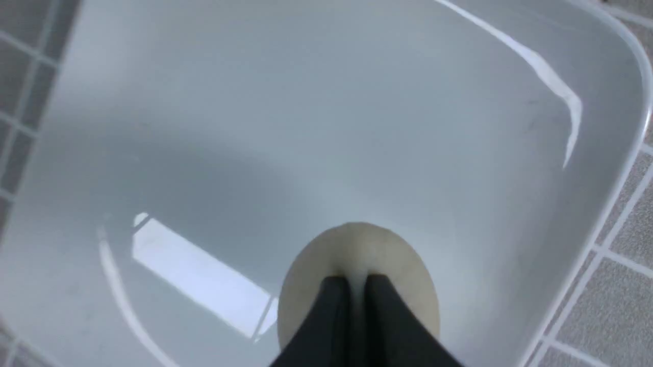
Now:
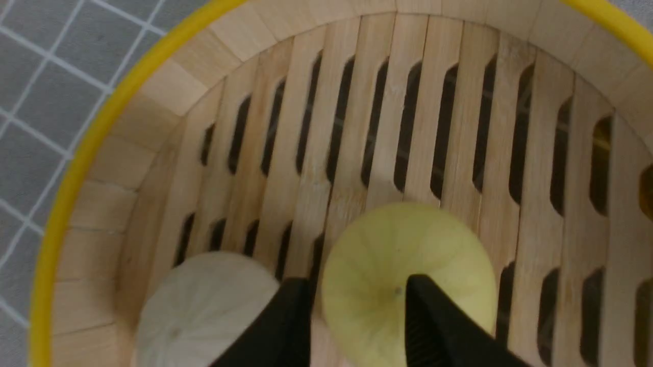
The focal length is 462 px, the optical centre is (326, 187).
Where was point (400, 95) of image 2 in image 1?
out of view
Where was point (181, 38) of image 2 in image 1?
out of view
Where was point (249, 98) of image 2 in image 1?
out of view
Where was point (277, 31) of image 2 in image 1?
out of view
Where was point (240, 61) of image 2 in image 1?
out of view
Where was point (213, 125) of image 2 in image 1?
out of view
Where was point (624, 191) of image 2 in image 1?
out of view
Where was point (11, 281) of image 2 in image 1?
out of view
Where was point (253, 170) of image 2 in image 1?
out of view
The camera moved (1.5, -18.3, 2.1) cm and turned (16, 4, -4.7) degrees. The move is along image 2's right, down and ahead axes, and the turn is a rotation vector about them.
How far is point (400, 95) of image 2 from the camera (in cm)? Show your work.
In image 1: out of view, so can't triangulate
Depth ~ 19.1 cm
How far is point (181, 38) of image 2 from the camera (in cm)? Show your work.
In image 1: out of view, so can't triangulate
Depth ~ 17.9 cm
